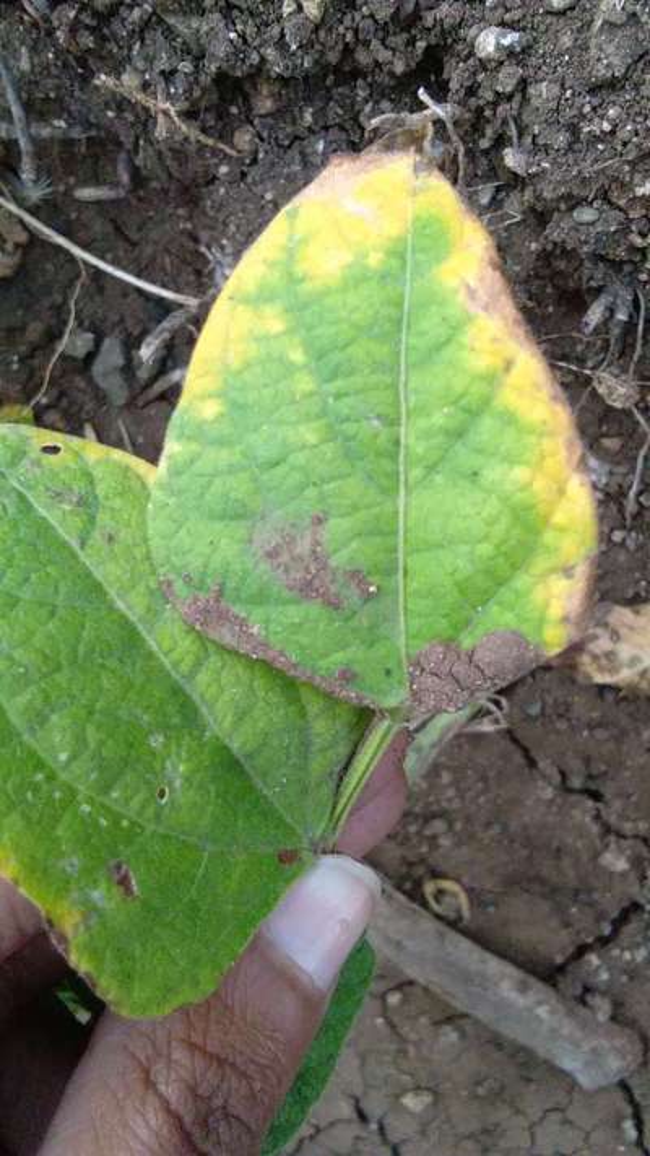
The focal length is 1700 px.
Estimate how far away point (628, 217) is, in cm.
28.3
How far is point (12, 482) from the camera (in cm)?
22.3
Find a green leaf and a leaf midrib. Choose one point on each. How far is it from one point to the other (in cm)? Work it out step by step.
Green leaf: pixel (374, 456), depth ≈ 21.4 cm
Leaf midrib: pixel (402, 436), depth ≈ 21.3 cm
Gap across the image ≈ 0.4 cm
Depth gap = 21.4 - 21.3 = 0.1 cm
Total distance = sqrt(gap across the image^2 + depth gap^2) = sqrt(0.4^2 + 0.1^2) = 0.4 cm
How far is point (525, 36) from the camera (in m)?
0.28
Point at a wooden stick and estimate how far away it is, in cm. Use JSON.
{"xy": [501, 994], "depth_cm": 34.9}
